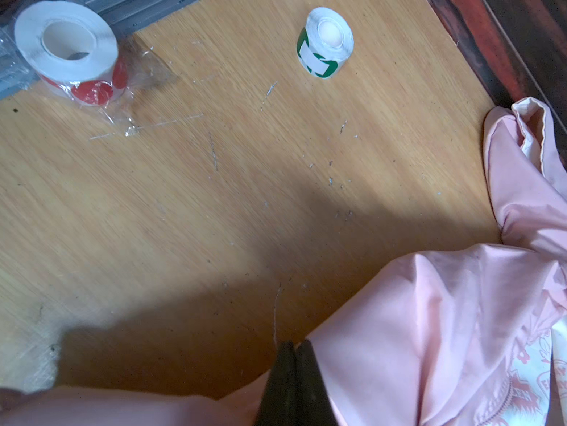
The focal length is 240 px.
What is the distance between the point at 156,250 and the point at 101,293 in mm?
43

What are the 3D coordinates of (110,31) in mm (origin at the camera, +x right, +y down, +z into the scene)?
(-121, -119, 178)

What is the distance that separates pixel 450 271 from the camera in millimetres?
181

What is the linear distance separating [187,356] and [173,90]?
202 millimetres

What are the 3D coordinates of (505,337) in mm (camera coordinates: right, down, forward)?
(175, 91, 184)

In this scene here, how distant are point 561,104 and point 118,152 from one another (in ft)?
1.825

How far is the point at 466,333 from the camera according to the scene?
0.545 feet

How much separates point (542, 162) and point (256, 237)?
1.287 feet

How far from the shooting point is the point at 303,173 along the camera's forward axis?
24.2cm

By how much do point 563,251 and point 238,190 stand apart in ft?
1.247

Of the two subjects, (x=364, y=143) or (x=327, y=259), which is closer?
(x=327, y=259)

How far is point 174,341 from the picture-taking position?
0.185 m

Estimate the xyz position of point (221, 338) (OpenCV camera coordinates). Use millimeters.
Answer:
(-49, 94, 196)

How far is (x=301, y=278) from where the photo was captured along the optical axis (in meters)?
0.225

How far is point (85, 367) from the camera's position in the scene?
6.58 inches

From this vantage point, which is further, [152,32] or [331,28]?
[331,28]

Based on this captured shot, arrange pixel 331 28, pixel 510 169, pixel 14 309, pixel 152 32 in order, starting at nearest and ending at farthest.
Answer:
pixel 14 309
pixel 152 32
pixel 331 28
pixel 510 169

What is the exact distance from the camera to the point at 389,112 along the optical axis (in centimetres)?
29.2

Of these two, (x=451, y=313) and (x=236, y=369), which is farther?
(x=236, y=369)

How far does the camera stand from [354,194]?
258mm

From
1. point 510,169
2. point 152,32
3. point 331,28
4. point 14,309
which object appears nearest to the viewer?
point 14,309

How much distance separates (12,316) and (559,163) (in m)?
0.610

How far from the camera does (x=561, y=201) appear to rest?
29.3 centimetres
